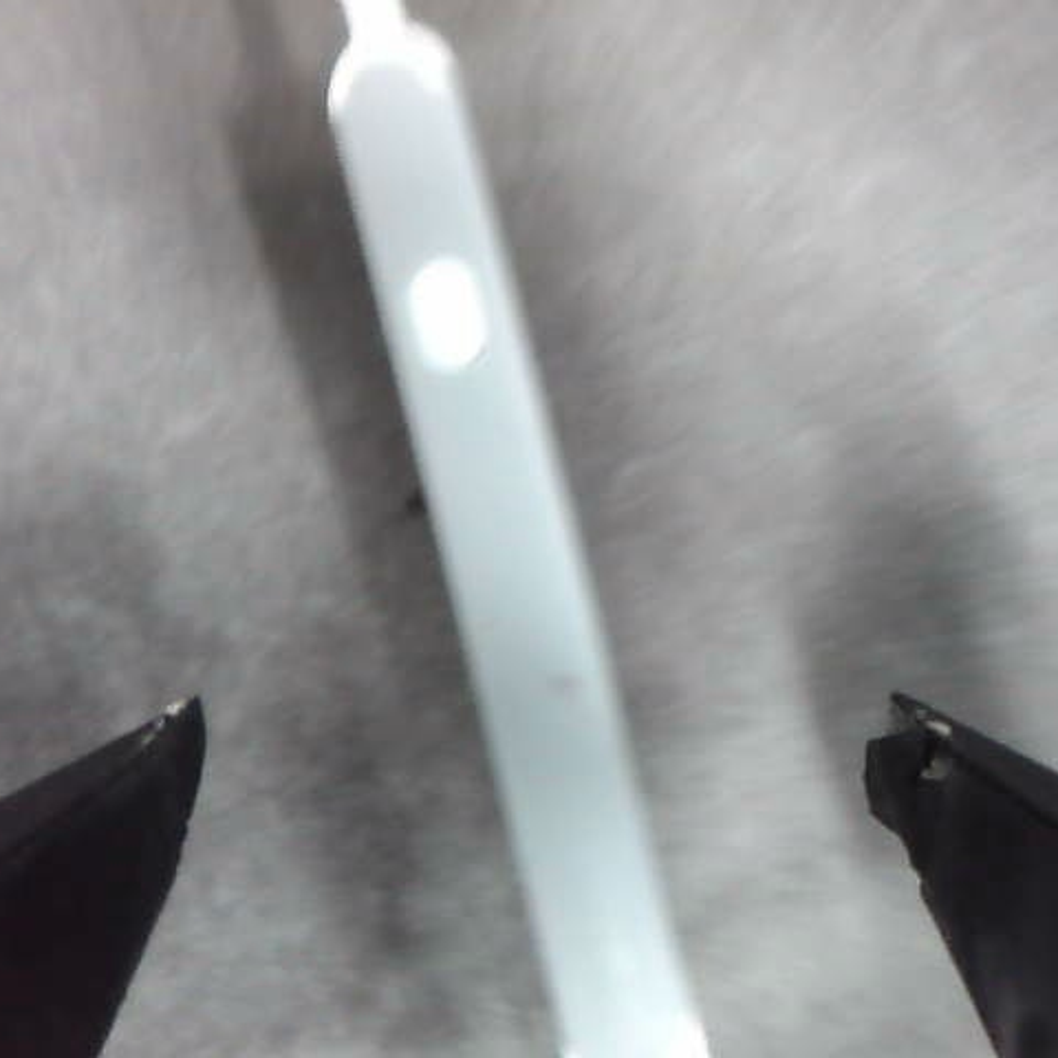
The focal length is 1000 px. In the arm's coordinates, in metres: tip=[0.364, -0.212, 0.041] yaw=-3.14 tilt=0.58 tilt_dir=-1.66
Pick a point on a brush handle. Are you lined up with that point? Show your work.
Brush handle: at (497, 574)
Going straight down, the gripper lands at: (537, 736)
Gap right in the picture ≈ -0.006 m
Gap up in the picture ≈ 0.025 m
Picture right, in the arm's axes = (cos(yaw), sin(yaw)) = (cos(-3.14), sin(-3.14)) = (-1.000, -0.002)
Picture up, in the arm's axes = (-sin(yaw), cos(yaw)) = (0.002, -1.000)
Move = gap right · picture right + gap up · picture up = -0.006 · (-1.000, -0.002) + 0.025 · (0.002, -1.000) = (0.006, -0.025) m
New position = tip + move = (0.364, -0.212) + (0.006, -0.025) = (0.370, -0.237) m
Distance to move = √(0.006² + (-0.025)²) = 0.026 m
Lined up (within 0.02 m)? 0.026 ≥ 0.02, so no
